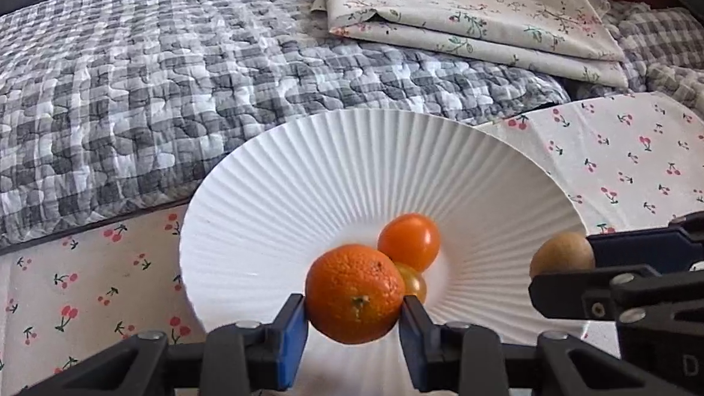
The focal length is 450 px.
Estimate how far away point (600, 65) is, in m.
0.387
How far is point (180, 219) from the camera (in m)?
0.276
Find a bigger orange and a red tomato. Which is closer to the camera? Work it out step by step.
Bigger orange: pixel (354, 290), depth ≈ 14.3 cm
Red tomato: pixel (411, 239), depth ≈ 23.3 cm
Depths: 14.3 < 23.3
Closer: bigger orange
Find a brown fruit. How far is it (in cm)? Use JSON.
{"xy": [568, 250], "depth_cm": 15.9}
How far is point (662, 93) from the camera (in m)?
0.384
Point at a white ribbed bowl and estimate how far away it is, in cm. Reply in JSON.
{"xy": [315, 184], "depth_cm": 27.3}
